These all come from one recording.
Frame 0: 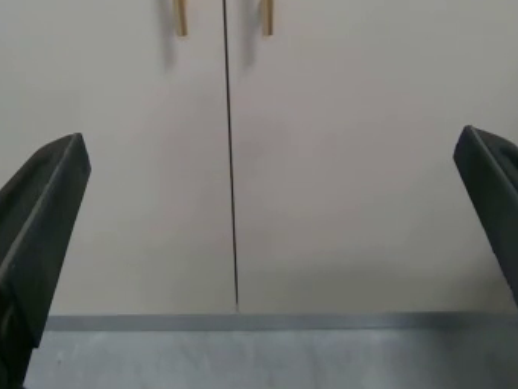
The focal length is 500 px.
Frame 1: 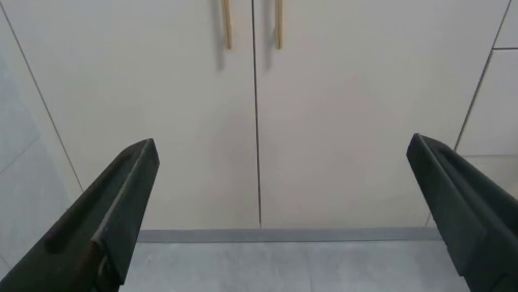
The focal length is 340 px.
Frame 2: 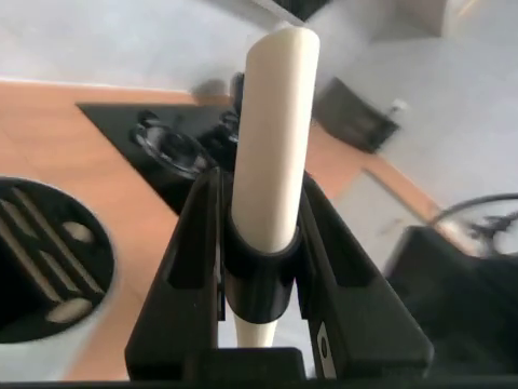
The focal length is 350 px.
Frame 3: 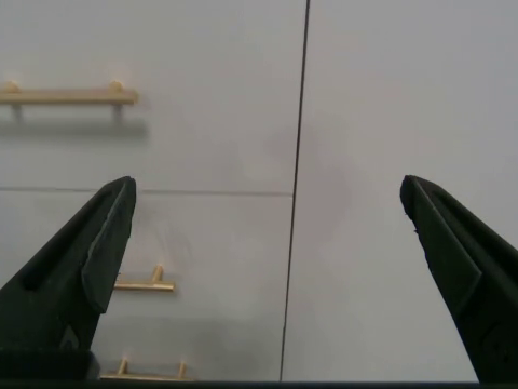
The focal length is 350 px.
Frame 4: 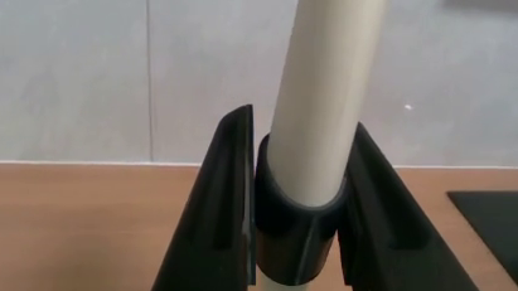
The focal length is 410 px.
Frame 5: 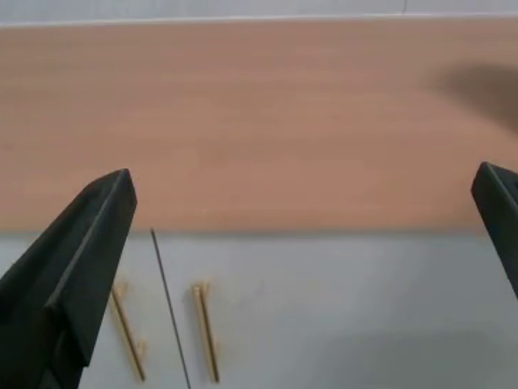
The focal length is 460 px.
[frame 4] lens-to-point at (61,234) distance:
513 millimetres
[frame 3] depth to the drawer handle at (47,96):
252 millimetres
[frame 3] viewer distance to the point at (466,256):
93 millimetres
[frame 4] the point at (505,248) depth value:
609 millimetres
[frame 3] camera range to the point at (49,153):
322 millimetres
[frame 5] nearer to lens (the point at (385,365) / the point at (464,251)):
the point at (464,251)
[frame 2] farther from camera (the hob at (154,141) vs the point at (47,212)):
the hob at (154,141)
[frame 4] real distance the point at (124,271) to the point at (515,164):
772 millimetres
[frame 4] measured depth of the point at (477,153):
798 millimetres
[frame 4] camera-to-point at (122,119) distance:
655 millimetres
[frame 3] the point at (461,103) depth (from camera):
296 millimetres
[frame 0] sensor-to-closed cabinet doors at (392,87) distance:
529 millimetres
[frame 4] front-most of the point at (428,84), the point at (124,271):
the point at (124,271)
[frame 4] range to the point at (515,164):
827 millimetres
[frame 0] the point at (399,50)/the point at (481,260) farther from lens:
the point at (481,260)
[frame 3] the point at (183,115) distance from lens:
301 millimetres
